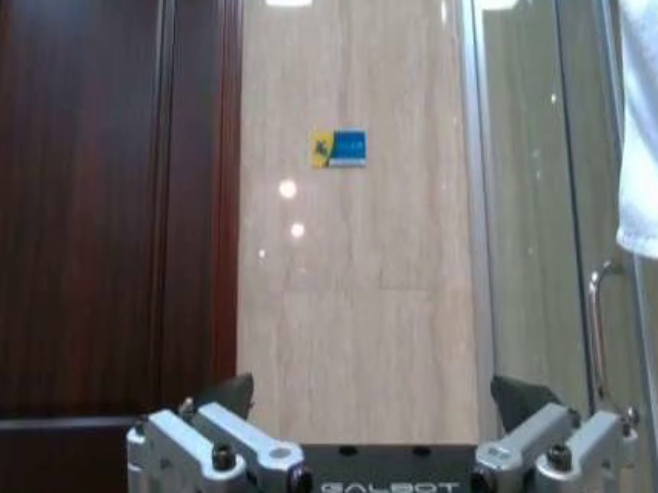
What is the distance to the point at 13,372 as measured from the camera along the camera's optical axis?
1.102 m

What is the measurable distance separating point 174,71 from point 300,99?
0.332 metres

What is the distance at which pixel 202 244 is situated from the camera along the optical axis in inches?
45.39

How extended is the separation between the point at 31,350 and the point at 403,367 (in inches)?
31.49

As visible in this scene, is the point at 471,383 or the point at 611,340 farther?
the point at 471,383

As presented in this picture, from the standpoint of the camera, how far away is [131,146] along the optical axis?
1.187 m

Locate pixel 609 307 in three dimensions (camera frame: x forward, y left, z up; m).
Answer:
(0.637, -0.364, -0.059)

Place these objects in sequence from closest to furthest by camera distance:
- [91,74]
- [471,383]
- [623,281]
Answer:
[623,281] < [471,383] < [91,74]

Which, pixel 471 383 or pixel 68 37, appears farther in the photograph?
pixel 68 37

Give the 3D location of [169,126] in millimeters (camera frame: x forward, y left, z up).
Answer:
(1196, 375, 216)

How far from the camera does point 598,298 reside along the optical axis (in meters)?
0.653

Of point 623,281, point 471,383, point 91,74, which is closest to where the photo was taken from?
point 623,281

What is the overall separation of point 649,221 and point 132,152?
1.047m

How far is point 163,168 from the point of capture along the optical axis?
118.1 centimetres

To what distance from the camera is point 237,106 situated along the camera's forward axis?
1098 mm

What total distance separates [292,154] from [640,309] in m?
0.711

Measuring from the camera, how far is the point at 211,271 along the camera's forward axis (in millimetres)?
1044

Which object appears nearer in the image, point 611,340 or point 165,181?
point 611,340

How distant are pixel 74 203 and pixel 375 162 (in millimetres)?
690

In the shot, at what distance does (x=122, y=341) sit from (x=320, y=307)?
445mm

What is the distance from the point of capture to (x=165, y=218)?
116.3cm

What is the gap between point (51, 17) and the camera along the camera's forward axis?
123.1 centimetres

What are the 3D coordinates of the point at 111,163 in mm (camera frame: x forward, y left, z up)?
(1179, 504, 147)
